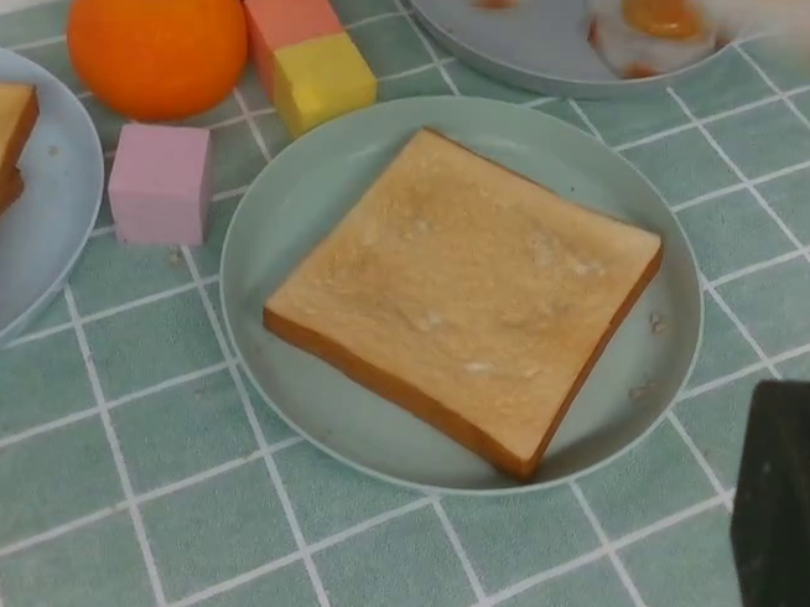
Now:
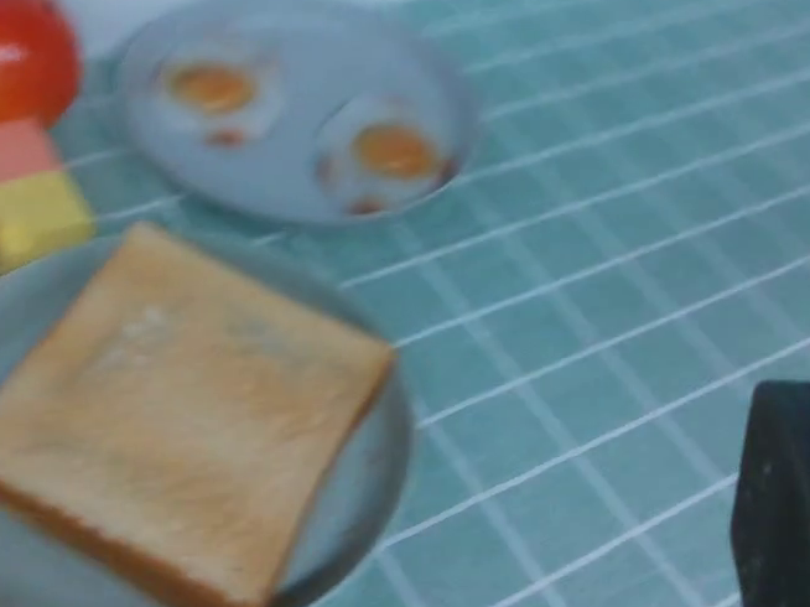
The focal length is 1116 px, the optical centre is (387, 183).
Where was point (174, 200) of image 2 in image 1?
[447, 62]
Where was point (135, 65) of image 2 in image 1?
out of view
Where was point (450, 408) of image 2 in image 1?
[734, 273]
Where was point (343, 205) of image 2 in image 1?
[615, 68]
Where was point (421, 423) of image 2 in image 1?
[705, 286]
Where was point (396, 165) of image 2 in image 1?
[673, 27]
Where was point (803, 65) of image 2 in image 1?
out of view
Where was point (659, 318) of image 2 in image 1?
out of view
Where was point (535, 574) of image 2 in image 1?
out of view
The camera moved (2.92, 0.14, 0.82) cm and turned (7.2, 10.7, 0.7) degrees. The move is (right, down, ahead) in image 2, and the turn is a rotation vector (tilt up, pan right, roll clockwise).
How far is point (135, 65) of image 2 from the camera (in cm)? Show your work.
Same point in image 1: out of view, so can't triangulate
Depth ≈ 57.1 cm
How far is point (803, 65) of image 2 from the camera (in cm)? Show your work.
Same point in image 1: out of view, so can't triangulate
Depth ≈ 75.8 cm
